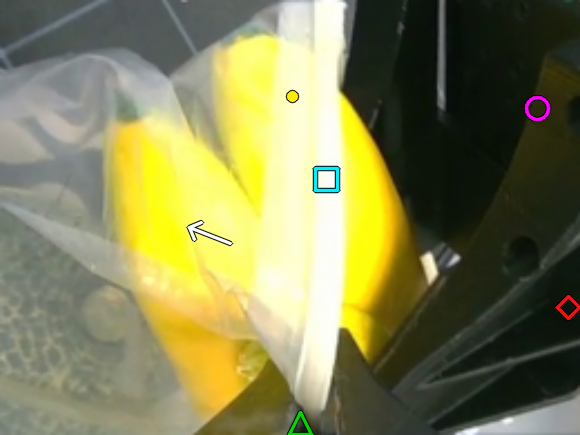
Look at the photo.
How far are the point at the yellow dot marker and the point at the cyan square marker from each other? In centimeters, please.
around 1.9 cm
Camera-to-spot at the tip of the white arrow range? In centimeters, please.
around 13.4 cm
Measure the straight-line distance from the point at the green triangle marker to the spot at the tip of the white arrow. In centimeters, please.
around 5.6 cm
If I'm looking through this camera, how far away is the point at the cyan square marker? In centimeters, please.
around 12.6 cm
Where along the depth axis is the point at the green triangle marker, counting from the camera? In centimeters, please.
around 8.8 cm
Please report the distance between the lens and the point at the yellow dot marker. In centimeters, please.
around 13.3 cm
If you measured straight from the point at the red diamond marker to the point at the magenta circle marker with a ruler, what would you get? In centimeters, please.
around 5.7 cm
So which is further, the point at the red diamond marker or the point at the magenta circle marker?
the point at the red diamond marker
